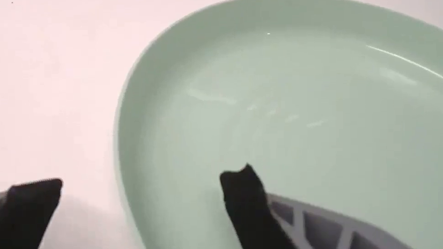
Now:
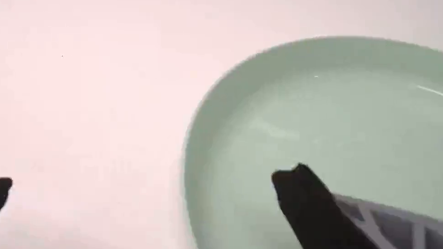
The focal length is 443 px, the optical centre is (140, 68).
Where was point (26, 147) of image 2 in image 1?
out of view
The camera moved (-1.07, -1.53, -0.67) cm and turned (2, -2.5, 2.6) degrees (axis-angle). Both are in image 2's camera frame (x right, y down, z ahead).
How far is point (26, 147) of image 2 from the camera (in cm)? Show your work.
In image 1: out of view, so can't triangulate
Depth ≈ 18.1 cm
